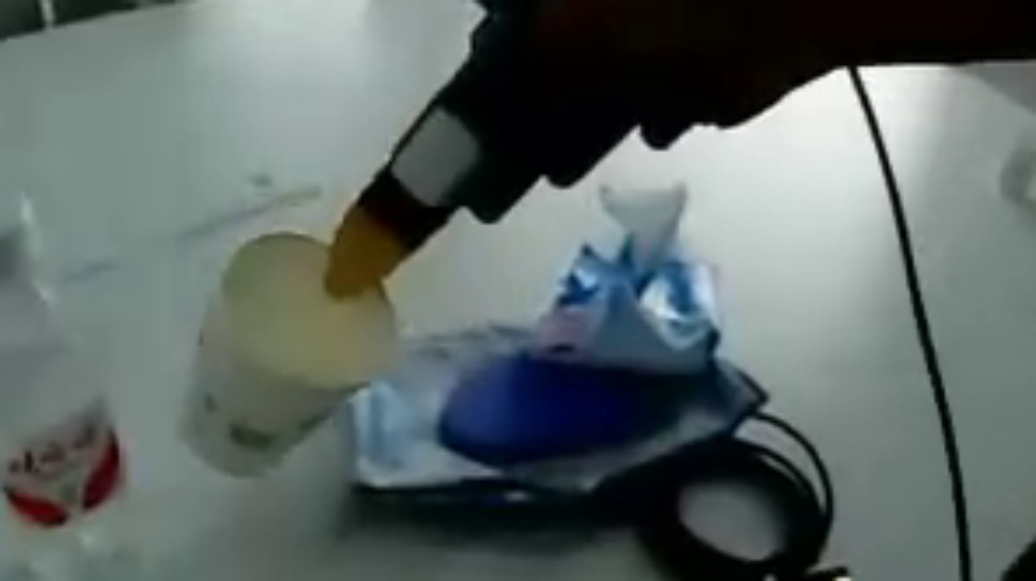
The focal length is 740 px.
To get the bottle at x=29, y=400 sliding away from the white paper cup, which side of it do I hit, right or left, camera view?
Answer:
right
To avoid crossing, the arm entering from the image's left edge should take which object, the bottle at x=29, y=400 or the white paper cup?
Answer:
the bottle
